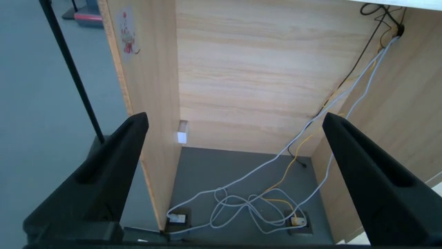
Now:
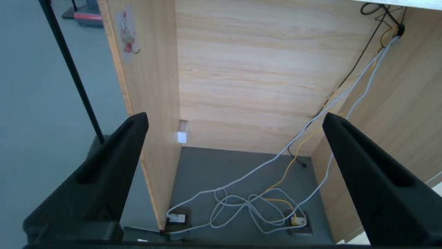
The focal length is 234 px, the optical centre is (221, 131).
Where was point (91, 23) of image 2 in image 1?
[91, 24]
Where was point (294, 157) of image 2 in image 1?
[294, 157]
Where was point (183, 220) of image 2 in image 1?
[183, 221]
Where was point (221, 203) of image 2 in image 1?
[221, 203]
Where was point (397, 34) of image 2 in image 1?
[397, 34]
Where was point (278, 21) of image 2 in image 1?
[278, 22]
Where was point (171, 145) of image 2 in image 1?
[171, 145]
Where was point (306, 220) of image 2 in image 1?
[307, 220]
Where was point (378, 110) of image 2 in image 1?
[377, 110]
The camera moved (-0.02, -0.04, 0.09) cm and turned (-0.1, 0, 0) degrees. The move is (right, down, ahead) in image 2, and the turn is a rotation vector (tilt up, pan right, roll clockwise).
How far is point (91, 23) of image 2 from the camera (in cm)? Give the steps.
In image 1: (91, 24)
Lens distortion: small
Without the rotation = (91, 24) rotated by (0.1, 0, 0) degrees = (91, 24)
Parallax in y = 24 − 23 = 1 px, too small to triangulate
Depth by eye ≈ 187.2 cm
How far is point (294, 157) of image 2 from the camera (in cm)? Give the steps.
In image 1: (294, 157)
Lens distortion: small
Without the rotation = (294, 157) rotated by (0.1, 0, 0) degrees = (294, 157)
Parallax in x = 294 − 294 = 0 px, too small to triangulate
Depth by eye ≈ 125.2 cm
